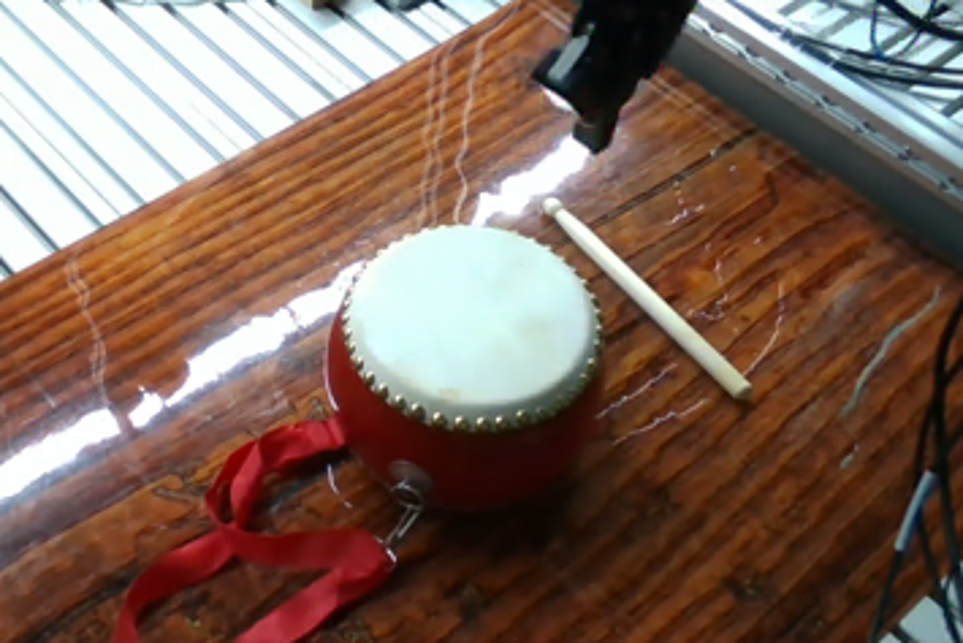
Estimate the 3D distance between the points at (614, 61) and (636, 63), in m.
0.025
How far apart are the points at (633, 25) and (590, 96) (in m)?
0.045
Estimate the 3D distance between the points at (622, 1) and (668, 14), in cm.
5.4
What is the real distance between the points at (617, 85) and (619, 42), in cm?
3.0
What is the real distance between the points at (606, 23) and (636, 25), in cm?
2.3
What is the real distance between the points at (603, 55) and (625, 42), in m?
0.013
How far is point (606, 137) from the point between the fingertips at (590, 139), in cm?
1.6
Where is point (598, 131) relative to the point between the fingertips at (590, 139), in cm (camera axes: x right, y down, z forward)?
0.2, -0.1, -1.8
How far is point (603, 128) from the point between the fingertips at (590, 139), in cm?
2.4
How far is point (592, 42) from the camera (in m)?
0.673
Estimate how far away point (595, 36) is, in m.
0.670
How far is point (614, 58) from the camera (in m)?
0.700
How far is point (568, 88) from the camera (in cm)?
67.9
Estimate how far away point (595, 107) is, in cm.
71.9
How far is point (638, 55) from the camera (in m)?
0.717
